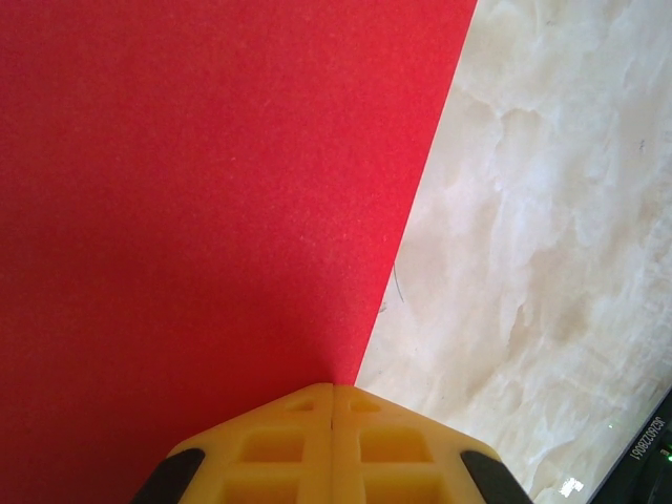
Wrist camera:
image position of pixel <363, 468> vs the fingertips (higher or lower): lower
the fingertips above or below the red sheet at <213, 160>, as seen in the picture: below
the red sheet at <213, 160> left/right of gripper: left
